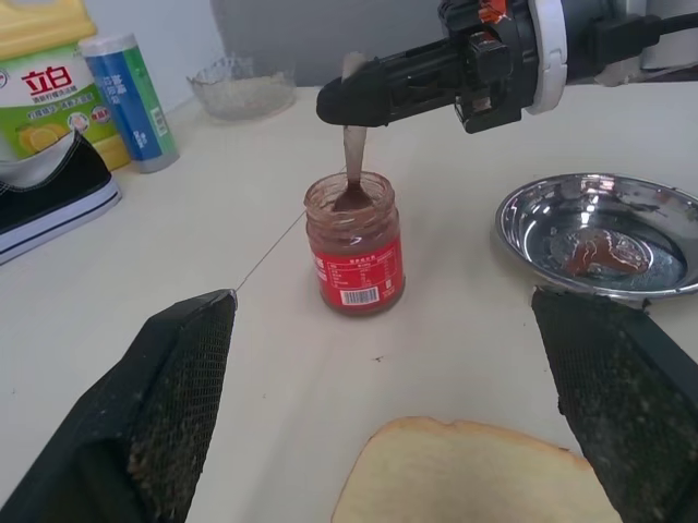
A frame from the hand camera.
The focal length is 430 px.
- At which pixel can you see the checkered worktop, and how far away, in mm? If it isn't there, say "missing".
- missing
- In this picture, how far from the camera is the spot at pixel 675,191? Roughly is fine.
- 306 millimetres
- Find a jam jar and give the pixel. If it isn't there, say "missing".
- 356,255
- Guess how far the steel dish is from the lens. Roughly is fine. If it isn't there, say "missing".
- 316 millimetres
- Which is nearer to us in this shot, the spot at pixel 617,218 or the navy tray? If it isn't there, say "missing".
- missing
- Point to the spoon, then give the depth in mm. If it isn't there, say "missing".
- 353,165, 260 millimetres
